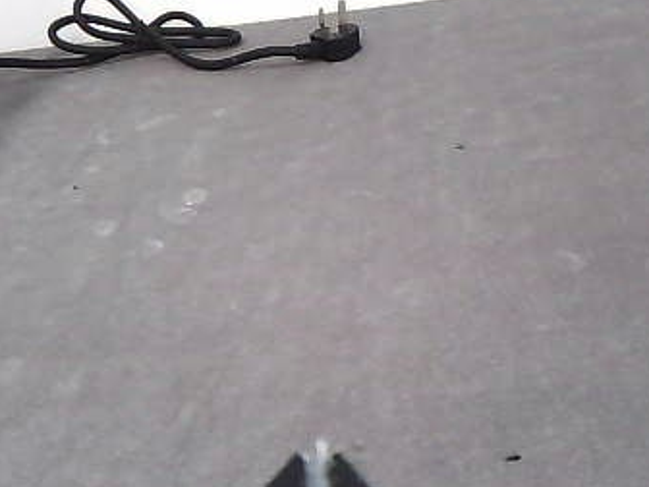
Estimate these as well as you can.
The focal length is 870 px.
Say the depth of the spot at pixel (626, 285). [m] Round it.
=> around 0.36 m
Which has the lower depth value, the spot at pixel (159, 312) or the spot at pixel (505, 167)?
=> the spot at pixel (159, 312)
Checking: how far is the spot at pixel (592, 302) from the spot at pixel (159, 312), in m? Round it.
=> around 0.19 m
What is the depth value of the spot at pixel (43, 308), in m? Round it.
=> around 0.40 m
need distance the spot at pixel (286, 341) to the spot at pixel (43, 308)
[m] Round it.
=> around 0.12 m
